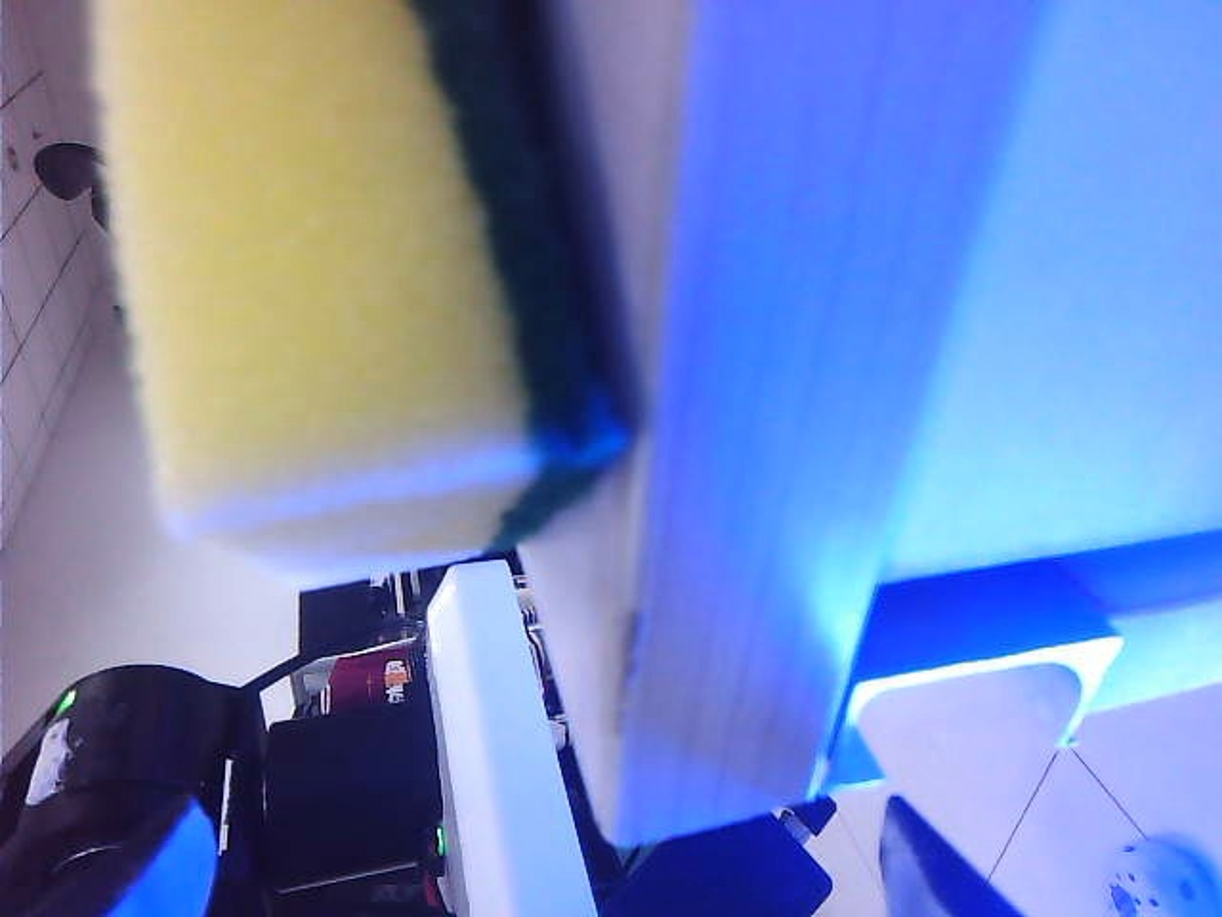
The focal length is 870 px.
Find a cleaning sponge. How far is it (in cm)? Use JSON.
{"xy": [317, 287], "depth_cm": 6.1}
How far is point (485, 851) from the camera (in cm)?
24.9
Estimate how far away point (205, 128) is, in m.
0.062
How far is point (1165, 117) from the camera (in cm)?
6.4
